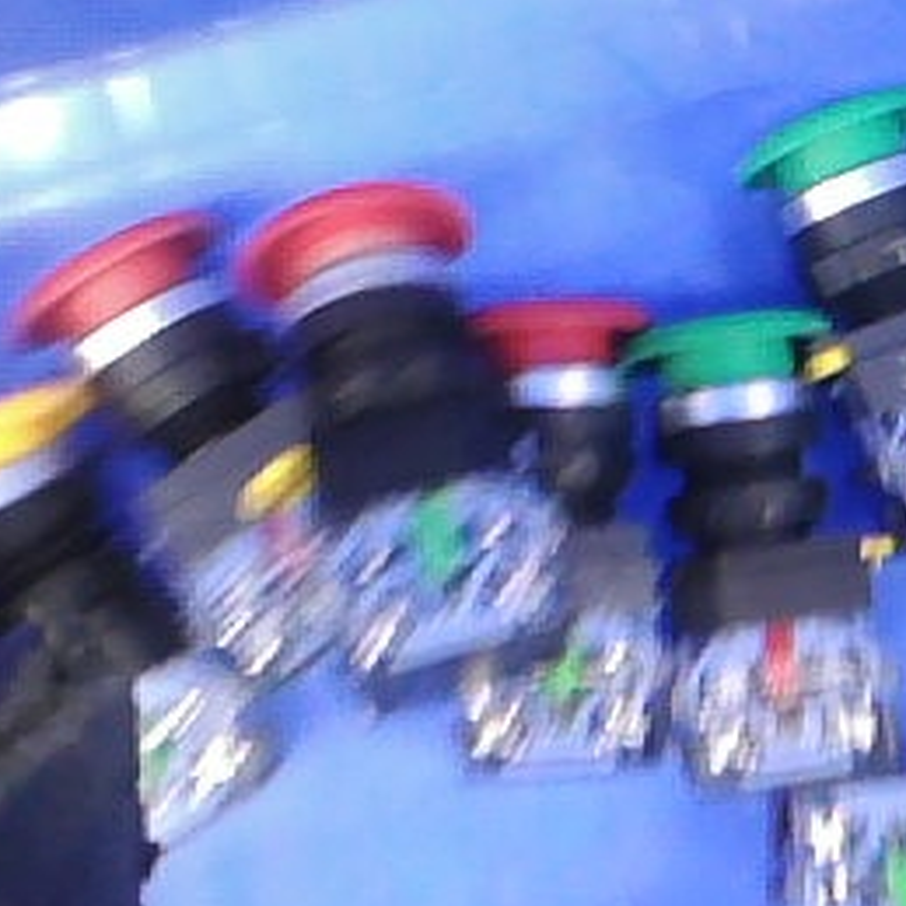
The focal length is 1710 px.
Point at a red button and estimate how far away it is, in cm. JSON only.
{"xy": [138, 264], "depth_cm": 28.4}
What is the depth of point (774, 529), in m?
0.283
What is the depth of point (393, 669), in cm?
24.7
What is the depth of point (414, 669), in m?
0.248
